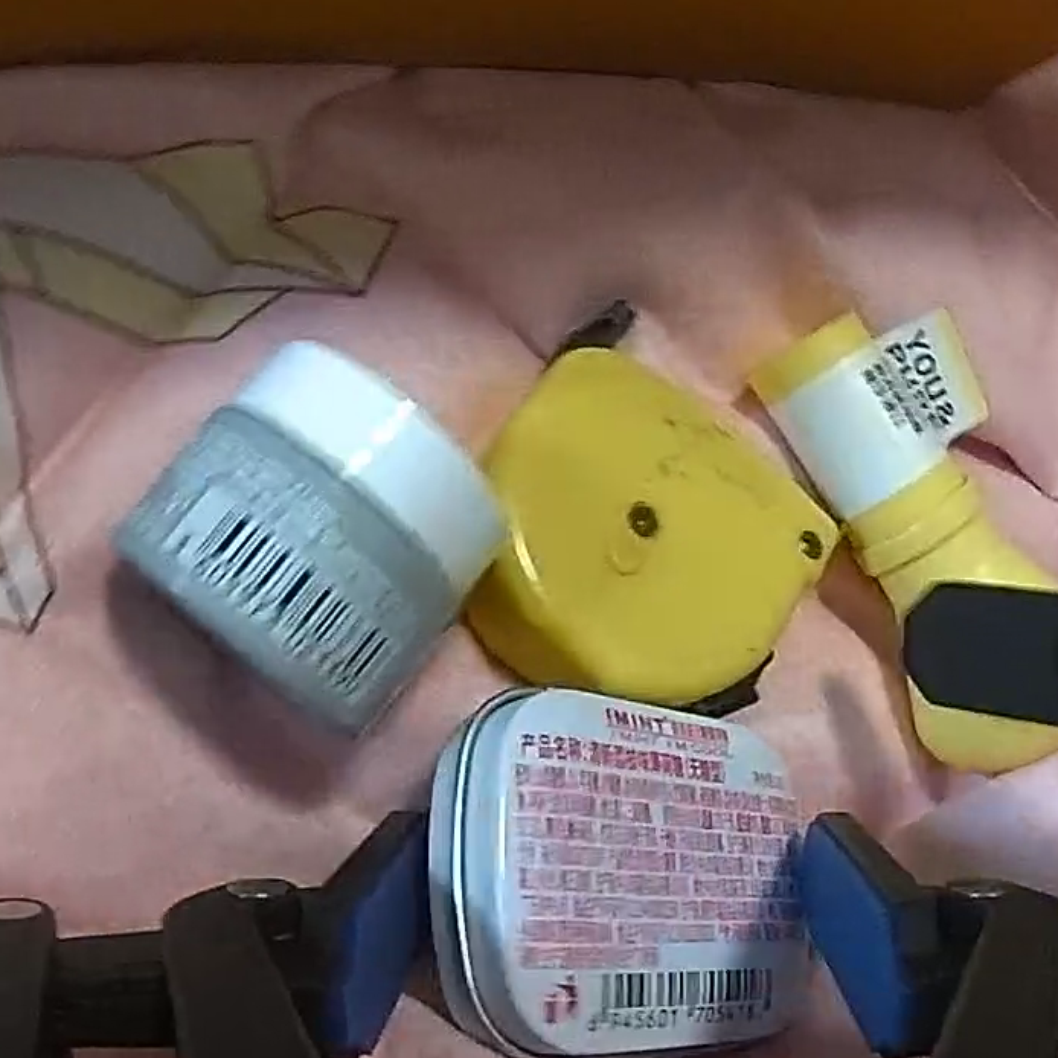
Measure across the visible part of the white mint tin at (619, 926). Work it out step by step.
Physical size ≈ 4.6 cm
Edge pixels: (604, 699), (628, 1055)
Apparent size = √((628 - 604)² + (1055 - 699)²) = 357 px
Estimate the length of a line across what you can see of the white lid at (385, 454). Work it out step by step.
Physical size ≈ 3.6 cm
Edge pixels: (270, 358), (498, 548)
Apparent size = √((498 - 270)² + (548 - 358)²) = 297 px
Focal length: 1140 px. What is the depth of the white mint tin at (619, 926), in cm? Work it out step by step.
Distance = focal length · physical size / apparent size = 1140 · 4.6 / 357 = 14.7 cm
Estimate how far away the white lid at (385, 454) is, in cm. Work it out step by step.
Distance = focal length · physical size / apparent size = 1140 · 3.6 / 297 = 13.8 cm
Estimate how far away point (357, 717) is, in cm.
12.7
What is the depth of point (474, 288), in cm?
17.6
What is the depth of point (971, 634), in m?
0.16
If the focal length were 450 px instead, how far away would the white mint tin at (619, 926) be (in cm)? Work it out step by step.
Distance = focal length · physical size / apparent size = 450 · 4.6 / 357 = 5.8 cm
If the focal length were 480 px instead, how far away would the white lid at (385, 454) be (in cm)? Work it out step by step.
Distance = focal length · physical size / apparent size = 480 · 3.6 / 297 = 5.8 cm
